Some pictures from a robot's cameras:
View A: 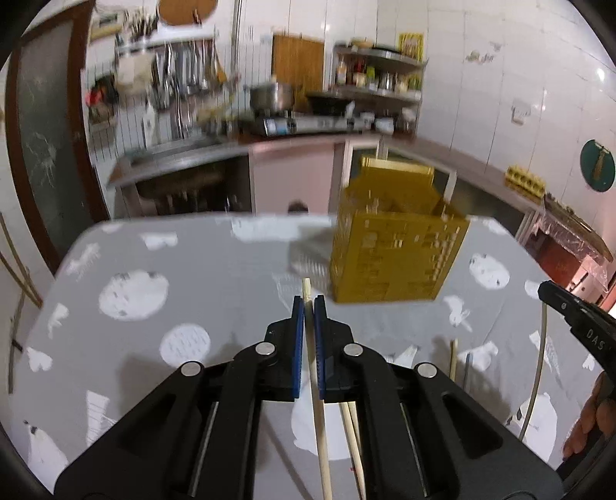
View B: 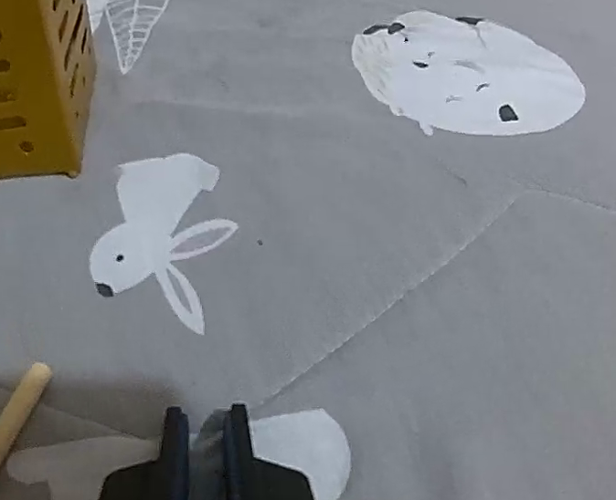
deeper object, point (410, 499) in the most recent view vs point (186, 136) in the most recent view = point (186, 136) in the most recent view
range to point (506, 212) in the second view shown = 18.0 centimeters
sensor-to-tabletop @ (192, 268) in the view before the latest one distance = 32.3 centimeters
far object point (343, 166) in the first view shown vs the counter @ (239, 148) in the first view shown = point (343, 166) in the first view shown
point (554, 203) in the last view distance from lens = 18.6 centimeters
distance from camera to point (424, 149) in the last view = 19.4 centimeters
